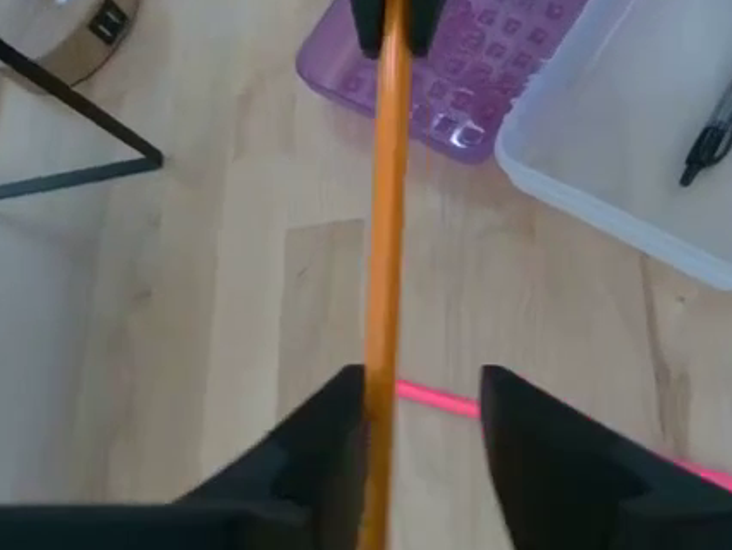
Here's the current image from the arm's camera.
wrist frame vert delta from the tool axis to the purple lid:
9 centimeters up.
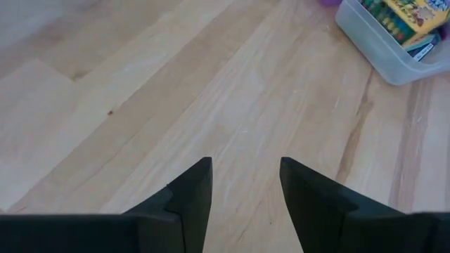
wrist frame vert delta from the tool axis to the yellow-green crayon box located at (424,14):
9 centimeters up.
